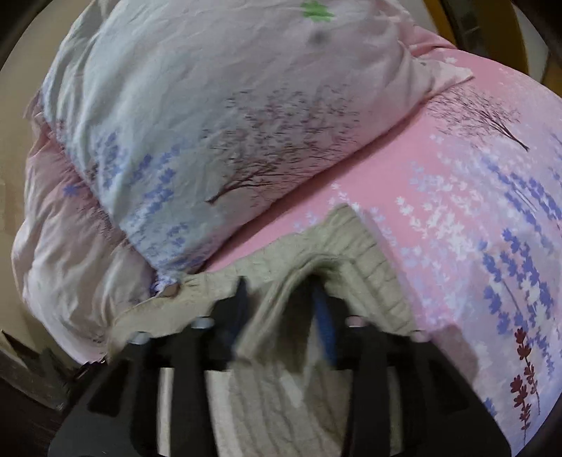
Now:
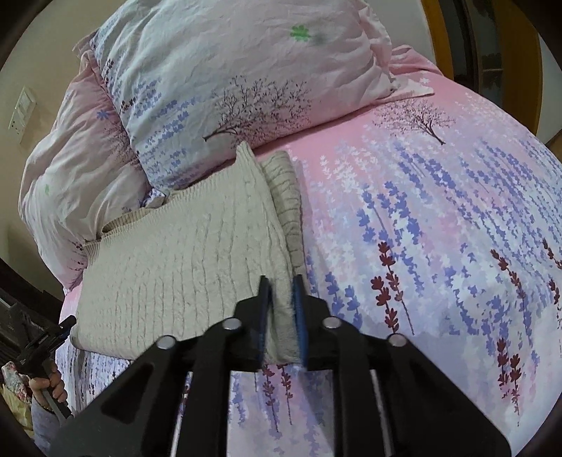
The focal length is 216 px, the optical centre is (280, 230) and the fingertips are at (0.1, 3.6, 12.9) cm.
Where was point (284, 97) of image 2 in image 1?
[320, 114]
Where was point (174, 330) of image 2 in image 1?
out of view
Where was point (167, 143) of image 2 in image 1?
[158, 218]
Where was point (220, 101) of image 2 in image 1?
[218, 141]
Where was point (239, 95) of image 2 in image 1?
[247, 123]
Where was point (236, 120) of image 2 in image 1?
[252, 165]
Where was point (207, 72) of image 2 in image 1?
[186, 97]
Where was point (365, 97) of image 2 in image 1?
[413, 94]
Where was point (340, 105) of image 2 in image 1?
[392, 112]
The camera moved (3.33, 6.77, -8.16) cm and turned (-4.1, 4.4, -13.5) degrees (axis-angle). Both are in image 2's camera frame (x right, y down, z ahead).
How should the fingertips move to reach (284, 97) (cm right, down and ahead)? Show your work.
In image 1: (320, 114)
Lens distortion: too large to triangulate
Depth ≈ 21.7 cm
Right of the camera ≈ 0.5 cm
Down from the camera ≈ -15.4 cm
Offset = (right, down, depth) - fingertips = (0.5, -15.4, 21.7) - (0.1, 3.6, 12.9) = (0.4, -19.0, 8.8) cm
Is that point where the fingertips would close? no
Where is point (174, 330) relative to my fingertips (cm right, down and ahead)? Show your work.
In image 1: out of view, so can't triangulate
Depth ≈ 14.8 cm
Right of the camera ≈ -8.8 cm
Down from the camera ≈ 8.3 cm
Offset = (right, down, depth) - fingertips = (-8.8, 8.3, 14.8) - (0.1, 3.6, 12.9) = (-8.9, 4.7, 1.9) cm
Is that point where the fingertips would close? no
